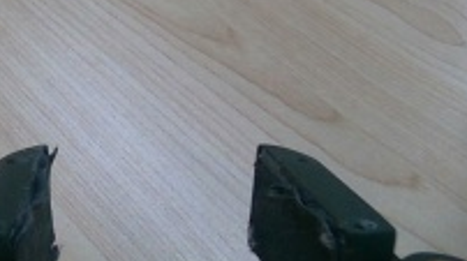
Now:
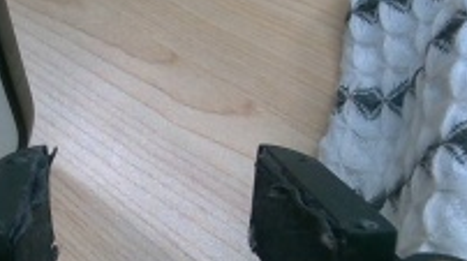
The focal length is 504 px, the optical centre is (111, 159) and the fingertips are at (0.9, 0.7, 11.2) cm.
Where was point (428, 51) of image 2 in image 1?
out of view
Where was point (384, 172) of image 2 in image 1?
out of view
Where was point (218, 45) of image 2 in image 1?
[384, 109]
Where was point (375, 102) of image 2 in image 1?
out of view
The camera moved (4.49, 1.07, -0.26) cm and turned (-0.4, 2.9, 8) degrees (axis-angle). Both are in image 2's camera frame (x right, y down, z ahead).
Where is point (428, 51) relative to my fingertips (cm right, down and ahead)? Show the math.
Same point in image 1: out of view, so can't triangulate
Estimated depth ≈ 12.8 cm
Right of the camera = (x - centre x) × depth / focal length = (428 - 111) × 12.8 / 504 = 8.1 cm
Down from the camera = (y - centre y) × depth / focal length = (51 - 159) × 12.8 / 504 = -2.7 cm
From the fingertips = (right, down, depth) - fingertips = (8.1, -2.7, 12.8) - (0.9, 0.7, 11.2) = (7.2, -3.4, 1.6) cm
Between the fingers? no
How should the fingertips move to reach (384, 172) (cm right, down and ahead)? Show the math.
Same point in image 1: out of view, so can't triangulate
Estimated depth ≈ 14.3 cm
Right of the camera = (x - centre x) × depth / focal length = (384 - 111) × 14.3 / 504 = 7.7 cm
Down from the camera = (y - centre y) × depth / focal length = (172 - 159) × 14.3 / 504 = 0.4 cm
From the fingertips = (right, down, depth) - fingertips = (7.7, 0.4, 14.3) - (0.9, 0.7, 11.2) = (6.8, -0.3, 3.1) cm
Between the fingers? no
